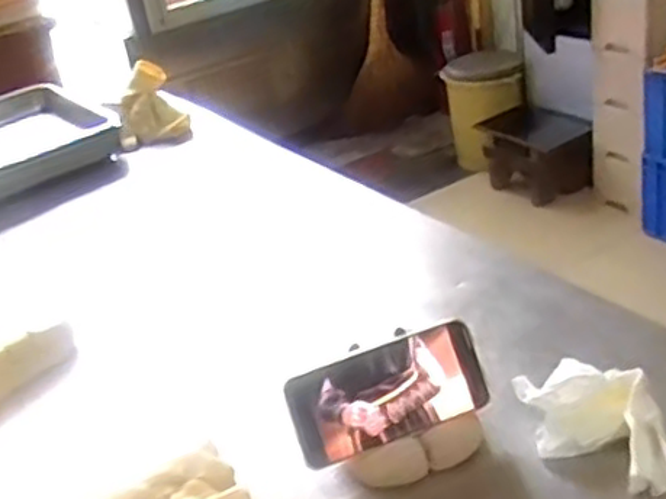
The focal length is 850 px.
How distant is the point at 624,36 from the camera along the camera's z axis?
2.212 m

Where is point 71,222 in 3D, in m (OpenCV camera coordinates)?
(-0.387, -0.040, 1.248)

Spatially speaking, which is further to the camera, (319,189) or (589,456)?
(319,189)

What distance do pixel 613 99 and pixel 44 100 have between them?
1493 mm

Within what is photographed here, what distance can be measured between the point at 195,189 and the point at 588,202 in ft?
4.991

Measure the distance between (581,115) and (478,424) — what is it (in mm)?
1888

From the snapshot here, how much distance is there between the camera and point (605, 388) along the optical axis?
2.133ft

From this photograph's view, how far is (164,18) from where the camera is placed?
273.8 cm

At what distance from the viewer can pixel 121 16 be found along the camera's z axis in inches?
105.69

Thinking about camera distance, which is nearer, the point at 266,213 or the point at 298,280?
the point at 298,280

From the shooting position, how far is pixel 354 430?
2.130 feet

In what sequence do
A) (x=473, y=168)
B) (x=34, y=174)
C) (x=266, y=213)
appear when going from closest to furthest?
(x=266, y=213) < (x=34, y=174) < (x=473, y=168)

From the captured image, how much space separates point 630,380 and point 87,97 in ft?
7.772

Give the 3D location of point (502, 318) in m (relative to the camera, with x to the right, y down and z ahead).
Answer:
(0.165, 0.067, 0.830)

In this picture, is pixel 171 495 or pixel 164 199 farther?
pixel 164 199

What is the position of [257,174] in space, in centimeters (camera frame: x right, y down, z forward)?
(-11.5, -11.3, 128.5)

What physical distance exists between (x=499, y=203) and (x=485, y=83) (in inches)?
14.95

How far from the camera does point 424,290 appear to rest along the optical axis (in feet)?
2.966

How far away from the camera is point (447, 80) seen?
276.7 centimetres

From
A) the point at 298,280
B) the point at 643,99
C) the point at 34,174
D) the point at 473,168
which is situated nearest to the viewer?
the point at 298,280

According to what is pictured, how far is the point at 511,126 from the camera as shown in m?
2.698

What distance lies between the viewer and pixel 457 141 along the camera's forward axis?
2800 millimetres

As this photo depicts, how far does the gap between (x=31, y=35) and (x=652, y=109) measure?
1534 mm
